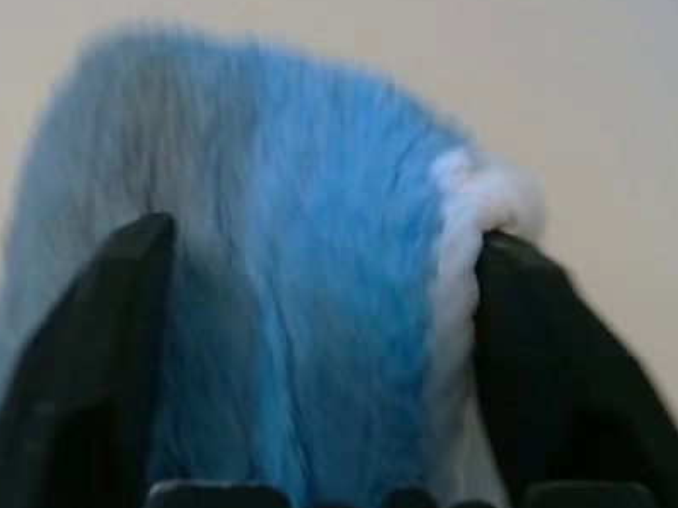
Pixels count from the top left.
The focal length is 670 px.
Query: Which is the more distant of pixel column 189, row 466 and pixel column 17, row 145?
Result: Pixel column 17, row 145.
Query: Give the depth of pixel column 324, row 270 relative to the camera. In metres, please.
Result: 0.136 metres.
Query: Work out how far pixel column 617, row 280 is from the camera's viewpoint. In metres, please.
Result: 0.196 metres.
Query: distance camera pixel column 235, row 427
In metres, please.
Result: 0.126 metres.
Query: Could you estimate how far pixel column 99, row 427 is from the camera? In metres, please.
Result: 0.075 metres.
